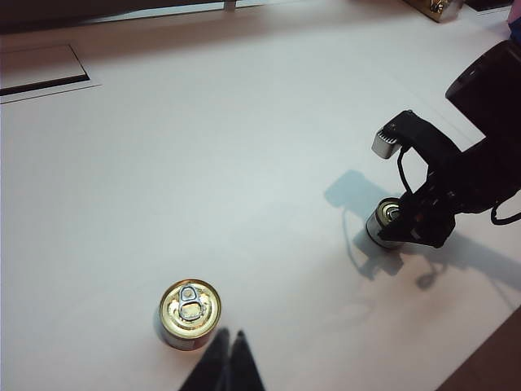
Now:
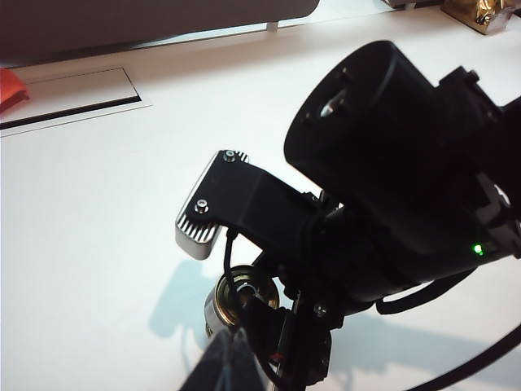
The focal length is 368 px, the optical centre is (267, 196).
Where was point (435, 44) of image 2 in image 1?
[390, 30]
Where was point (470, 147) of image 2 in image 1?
moved
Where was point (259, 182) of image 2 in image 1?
moved
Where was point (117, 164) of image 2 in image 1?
[64, 147]
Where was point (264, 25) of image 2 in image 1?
[222, 4]
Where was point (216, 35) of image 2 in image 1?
[170, 13]
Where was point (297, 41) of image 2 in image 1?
[256, 23]
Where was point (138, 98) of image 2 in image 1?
[86, 77]
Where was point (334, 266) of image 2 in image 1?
moved
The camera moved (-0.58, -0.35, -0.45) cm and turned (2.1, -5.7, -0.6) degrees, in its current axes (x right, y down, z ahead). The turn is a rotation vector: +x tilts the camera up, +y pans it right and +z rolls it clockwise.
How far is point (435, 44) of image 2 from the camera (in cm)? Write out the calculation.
Same point in image 1: (390, 30)
Lens distortion: small
Corrected for the turn = (390, 30) rotated by (-2.1, 5.7, 0.6) degrees = (432, 41)
Shift in x = 432 - 435 = -3 px, too small to triangulate
Estimated depth ≈ 83.2 cm
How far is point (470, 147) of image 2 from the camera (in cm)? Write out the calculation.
Same point in image 1: it moved, so can't triangulate
Estimated depth ≈ 13.9 cm
